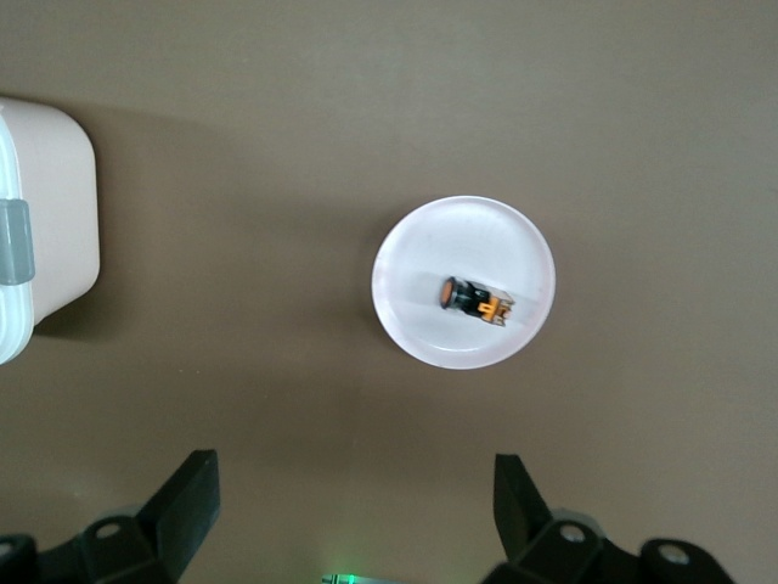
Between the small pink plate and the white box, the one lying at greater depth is the small pink plate.
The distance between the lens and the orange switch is 46 centimeters.
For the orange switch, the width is 3 centimeters.
